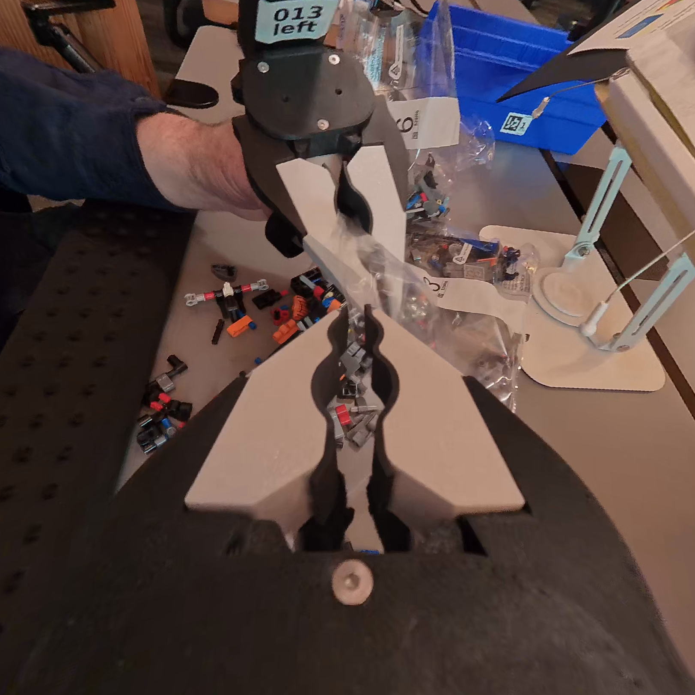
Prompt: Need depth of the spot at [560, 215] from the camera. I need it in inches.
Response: approximately 18.9 inches

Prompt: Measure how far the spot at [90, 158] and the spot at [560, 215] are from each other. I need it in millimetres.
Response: approximately 554 millimetres

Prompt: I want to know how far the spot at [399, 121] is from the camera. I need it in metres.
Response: approximately 0.332 metres

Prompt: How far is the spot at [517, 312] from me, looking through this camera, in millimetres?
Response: approximately 319 millimetres

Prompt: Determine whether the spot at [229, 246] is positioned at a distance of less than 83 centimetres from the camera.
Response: yes

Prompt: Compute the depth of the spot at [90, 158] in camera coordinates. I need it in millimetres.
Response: approximately 294 millimetres

